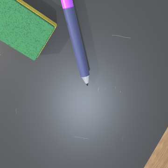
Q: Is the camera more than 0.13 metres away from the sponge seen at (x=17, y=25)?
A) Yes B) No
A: A) Yes
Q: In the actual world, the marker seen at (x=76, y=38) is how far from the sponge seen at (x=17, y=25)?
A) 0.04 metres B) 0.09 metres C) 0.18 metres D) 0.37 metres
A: B) 0.09 metres
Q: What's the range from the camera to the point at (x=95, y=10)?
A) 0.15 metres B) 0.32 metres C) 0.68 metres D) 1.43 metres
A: B) 0.32 metres
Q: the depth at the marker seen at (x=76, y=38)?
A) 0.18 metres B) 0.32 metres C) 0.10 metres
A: B) 0.32 metres
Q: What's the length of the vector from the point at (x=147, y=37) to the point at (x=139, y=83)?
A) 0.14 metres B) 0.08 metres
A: B) 0.08 metres
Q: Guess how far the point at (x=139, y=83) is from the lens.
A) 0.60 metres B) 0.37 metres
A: B) 0.37 metres
